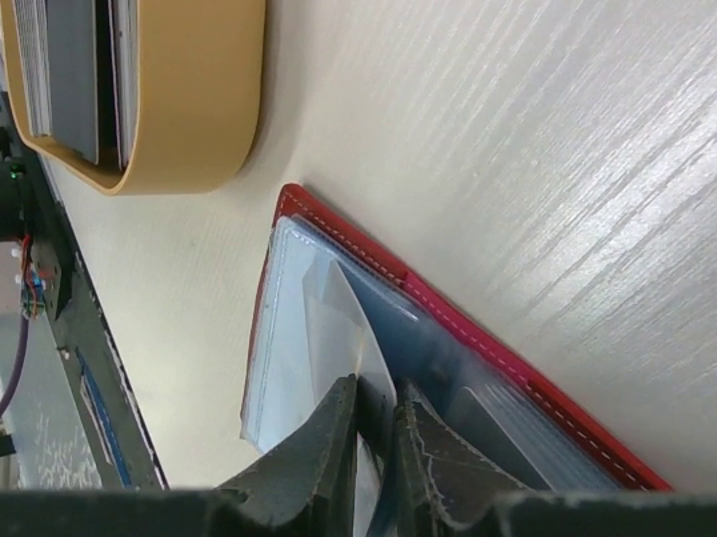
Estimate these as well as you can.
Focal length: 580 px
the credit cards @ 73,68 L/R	Left.
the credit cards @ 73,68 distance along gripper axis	4.8in.
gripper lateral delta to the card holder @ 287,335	Left by 1.1in.
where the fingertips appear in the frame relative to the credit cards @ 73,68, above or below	Below.
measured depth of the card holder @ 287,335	7.3in.
